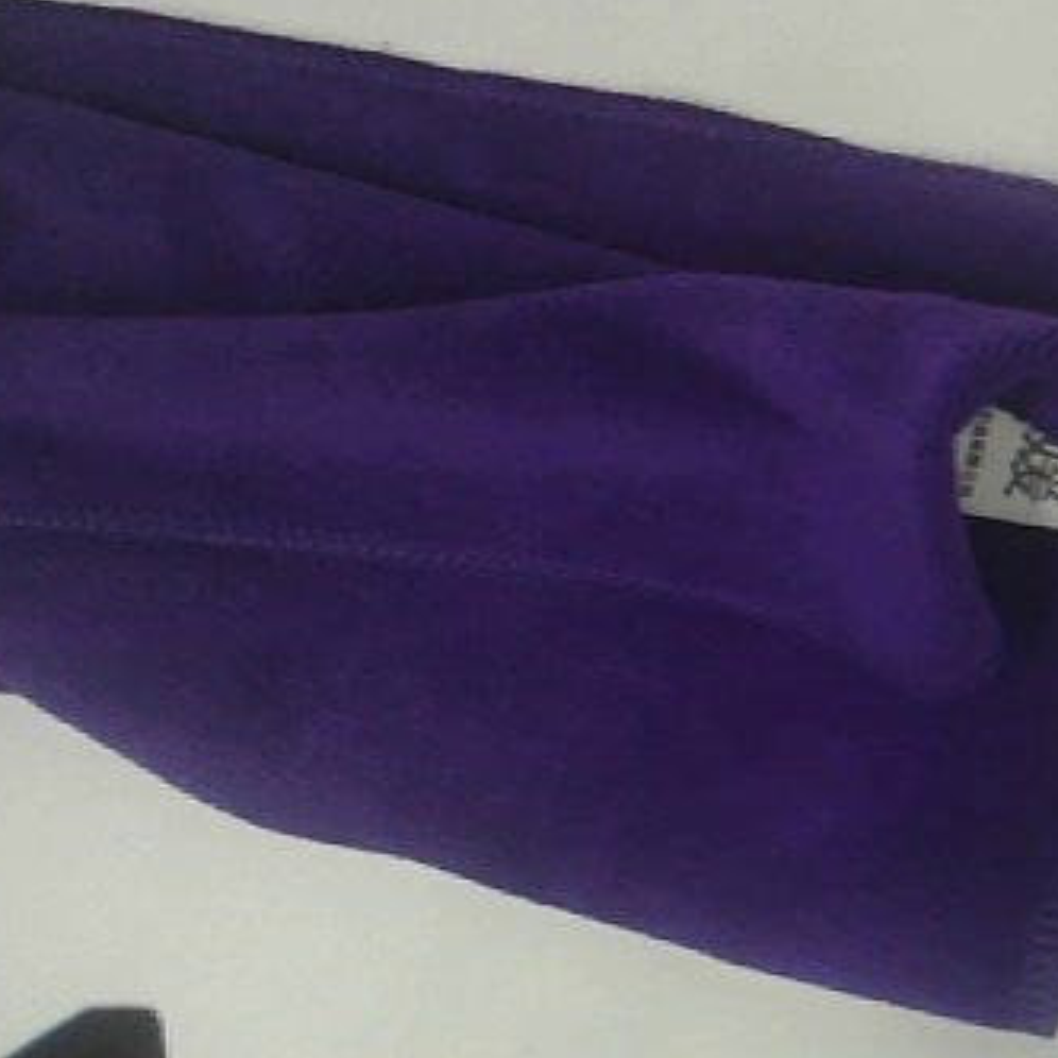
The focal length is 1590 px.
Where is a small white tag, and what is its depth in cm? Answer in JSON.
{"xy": [1030, 473], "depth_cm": 25.3}
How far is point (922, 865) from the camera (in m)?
0.261
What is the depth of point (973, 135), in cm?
25.0
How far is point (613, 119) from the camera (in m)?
0.261
